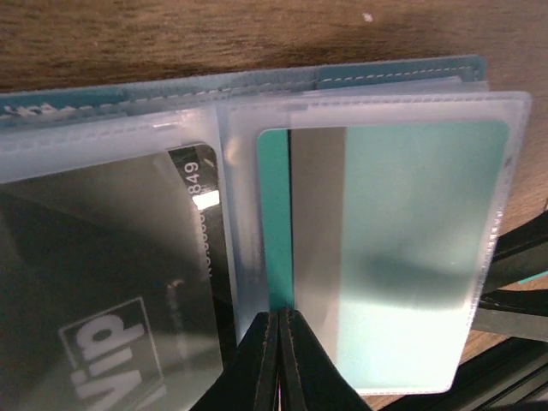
the teal credit card at pixel (402, 248) camera depth (cm): 8.4
the black VIP card at pixel (112, 282) camera depth (cm): 6.1
the spot at pixel (191, 155) camera depth (cm): 6.2
the spot at pixel (239, 237) camera depth (cm): 7.9
the spot at pixel (242, 61) camera depth (cm): 7.4
the spot at pixel (388, 112) camera depth (cm): 7.0
the spot at pixel (183, 112) depth estimate (cm): 6.0
camera range to the spot at pixel (134, 61) (cm): 6.5
